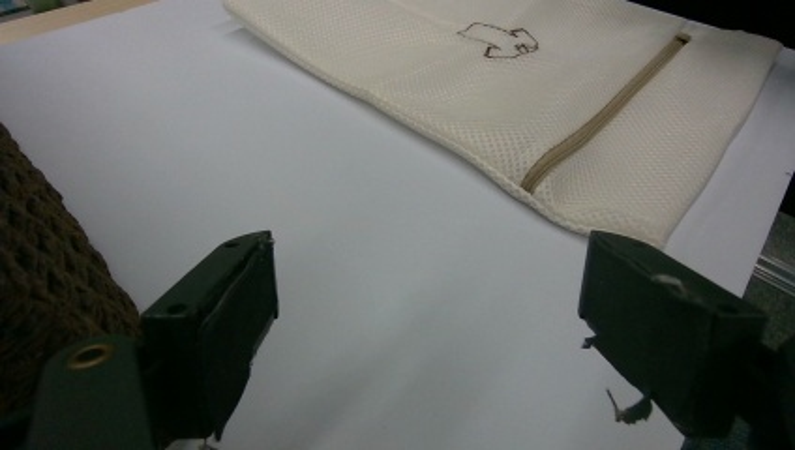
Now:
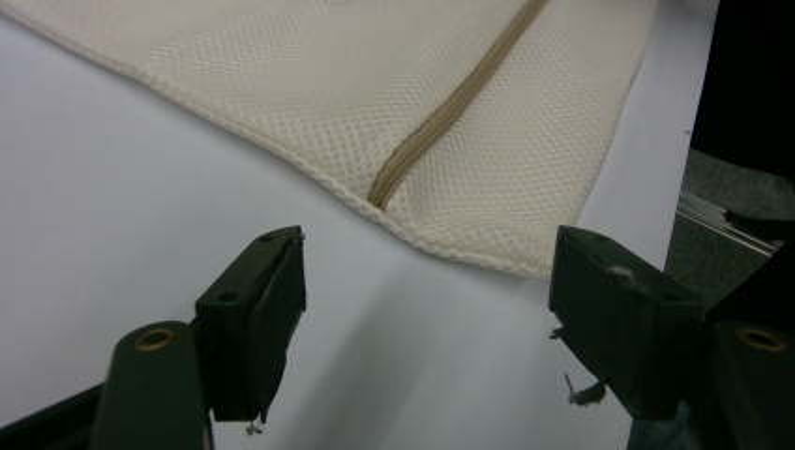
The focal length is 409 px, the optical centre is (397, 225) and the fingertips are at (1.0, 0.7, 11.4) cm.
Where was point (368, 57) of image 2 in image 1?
[523, 94]
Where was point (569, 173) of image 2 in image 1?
[674, 187]
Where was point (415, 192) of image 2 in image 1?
[556, 183]
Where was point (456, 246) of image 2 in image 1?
[583, 222]
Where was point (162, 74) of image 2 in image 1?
[385, 96]
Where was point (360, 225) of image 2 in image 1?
[512, 205]
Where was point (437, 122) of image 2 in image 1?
[573, 142]
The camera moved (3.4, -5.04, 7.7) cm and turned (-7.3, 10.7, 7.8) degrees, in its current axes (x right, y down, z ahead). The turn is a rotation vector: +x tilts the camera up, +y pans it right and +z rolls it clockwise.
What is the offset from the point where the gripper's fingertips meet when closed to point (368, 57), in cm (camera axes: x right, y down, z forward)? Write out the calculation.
In image 1: (523, 94)
Lens distortion: small
With the camera's turn undone = (523, 94) rotated by (7.3, -10.7, -7.8) degrees = (425, 28)
Shift in x = 425 - 368 = 57 px
Pixels from centre = 425 - 397 = 28 px
Depth = (focal length * move right - pixels from centre * move ahead) / shift = (409 * 3.4 - 28 * 7.7) / 57 = (1390.6 - 215.6) / 57 = 1175 / 57 = 20.6 cm
Right of the camera = (x - centre x) * depth / focal length = (368 - 397) * 20.6 / 409 = -1.5 cm
Down from the camera = (y - centre y) * depth / focal length = (57 - 225) * 20.6 / 409 = -8.5 cm
From the fingertips = (right, down, depth) - fingertips = (-1.5, -8.5, 20.6) - (1.0, 0.7, 11.4) = (-2.5, -9.2, 9.2) cm
Would closing now pinch that exact spot? no
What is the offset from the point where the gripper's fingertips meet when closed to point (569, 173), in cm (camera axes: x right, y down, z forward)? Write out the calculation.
In image 1: (674, 187)
Lens distortion: small
With the camera's turn undone = (674, 187) rotated by (7.3, -10.7, -7.8) degrees = (569, 110)
Shift in y = 110 - 173 = -63 px
Pixels from centre = 110 - 225 = -115 px
Depth = (focal length * move down - pixels from centre * move ahead) / shift = (409 * (-5.04) - (-115) * 7.7) / (-63) = (-2061.36 - (-885.5)) / (-63) = -1175.86 / (-63) = 18.7 cm
Right of the camera = (x - centre x) * depth / focal length = (569 - 397) * 18.7 / 409 = 7.9 cm
Down from the camera = (y - centre y) * depth / focal length = (173 - 225) * 18.7 / 409 = -2.4 cm
From the fingertips = (right, down, depth) - fingertips = (7.9, -2.4, 18.7) - (1.0, 0.7, 11.4) = (6.9, -3.1, 7.3) cm
Would closing now pinch that exact spot? no
